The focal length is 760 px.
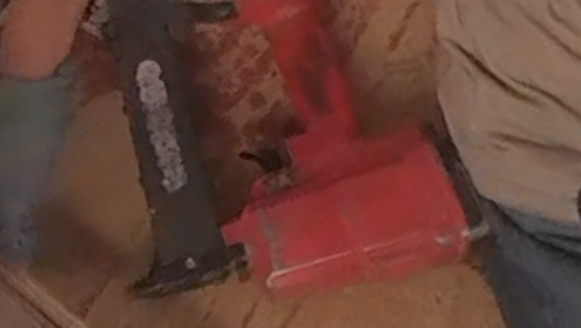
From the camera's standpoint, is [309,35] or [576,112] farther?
[309,35]

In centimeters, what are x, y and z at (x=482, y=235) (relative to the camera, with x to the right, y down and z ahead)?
(12.0, 4.5, 49.3)

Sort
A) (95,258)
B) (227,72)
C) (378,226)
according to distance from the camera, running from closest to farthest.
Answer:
(378,226)
(95,258)
(227,72)

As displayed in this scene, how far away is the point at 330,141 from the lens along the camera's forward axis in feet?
1.752

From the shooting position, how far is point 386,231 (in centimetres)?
49.5

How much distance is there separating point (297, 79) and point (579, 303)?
0.237 meters

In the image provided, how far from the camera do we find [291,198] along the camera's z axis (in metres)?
0.509

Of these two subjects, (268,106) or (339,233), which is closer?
(339,233)

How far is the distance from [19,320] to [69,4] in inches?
8.48

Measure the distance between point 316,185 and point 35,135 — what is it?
18.6 cm

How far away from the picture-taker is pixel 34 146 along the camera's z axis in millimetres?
454

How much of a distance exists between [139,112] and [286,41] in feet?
0.403

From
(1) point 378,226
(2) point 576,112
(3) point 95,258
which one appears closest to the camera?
(2) point 576,112

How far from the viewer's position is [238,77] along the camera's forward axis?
2.015 ft

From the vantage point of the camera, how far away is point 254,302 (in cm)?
54.2

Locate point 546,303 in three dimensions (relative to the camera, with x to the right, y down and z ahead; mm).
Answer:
(155, 85, 484)

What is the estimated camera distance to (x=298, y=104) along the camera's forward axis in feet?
1.813

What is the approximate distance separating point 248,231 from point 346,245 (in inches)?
2.57

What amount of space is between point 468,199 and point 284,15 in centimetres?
19.5

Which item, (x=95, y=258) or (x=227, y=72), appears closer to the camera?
(x=95, y=258)

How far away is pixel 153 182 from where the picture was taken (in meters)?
0.549

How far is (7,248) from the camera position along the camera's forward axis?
1.588 ft

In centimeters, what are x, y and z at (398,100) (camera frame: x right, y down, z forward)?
(8.4, -5.0, 60.2)
